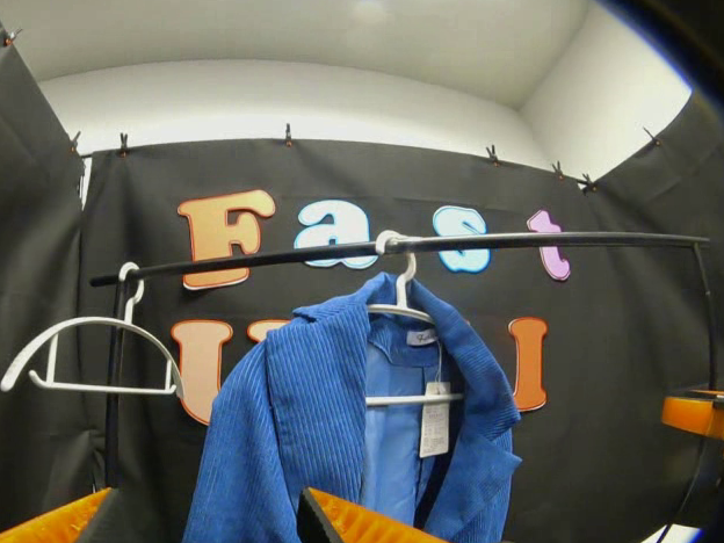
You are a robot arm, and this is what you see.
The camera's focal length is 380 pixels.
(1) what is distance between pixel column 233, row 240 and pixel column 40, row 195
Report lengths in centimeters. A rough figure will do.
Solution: My estimate is 55 centimeters.
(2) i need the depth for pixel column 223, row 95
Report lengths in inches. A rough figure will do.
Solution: Estimated at 59 inches.
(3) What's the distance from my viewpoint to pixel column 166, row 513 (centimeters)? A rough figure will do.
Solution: I'd say 71 centimeters.
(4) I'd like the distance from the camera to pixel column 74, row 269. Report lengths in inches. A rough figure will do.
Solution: Its depth is about 32 inches.
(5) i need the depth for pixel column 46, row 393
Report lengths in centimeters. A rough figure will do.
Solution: I'd say 57 centimeters.
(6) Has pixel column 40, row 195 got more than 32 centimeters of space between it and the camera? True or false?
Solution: True.
